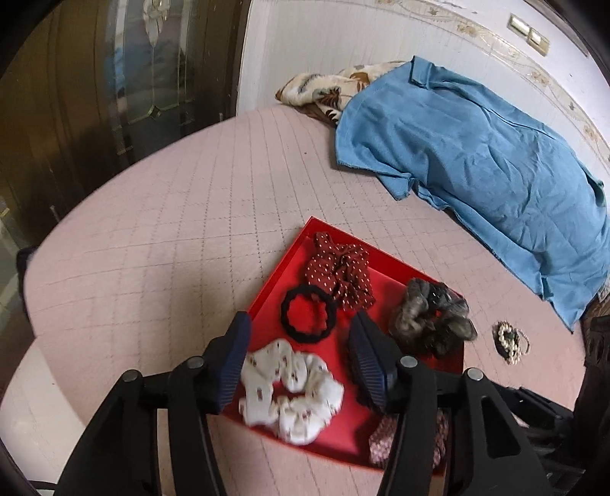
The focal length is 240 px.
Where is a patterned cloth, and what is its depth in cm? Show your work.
Location: (337, 269)
Edge pixels: (309, 261), (370, 285)
Size in pixels = sqrt((370 - 309)^2 + (285 - 261)^2) = 66 px
Physical size ≈ 7.0 cm
Depth = focal length * physical size / size in pixels = 240 * 7.0 / 66 = 25.5 cm
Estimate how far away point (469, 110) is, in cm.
43.0
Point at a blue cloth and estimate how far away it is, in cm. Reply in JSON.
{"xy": [426, 128], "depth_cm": 43.0}
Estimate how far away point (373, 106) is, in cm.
45.8
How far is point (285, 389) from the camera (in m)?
0.170
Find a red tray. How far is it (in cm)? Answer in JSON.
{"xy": [344, 441], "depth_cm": 15.7}
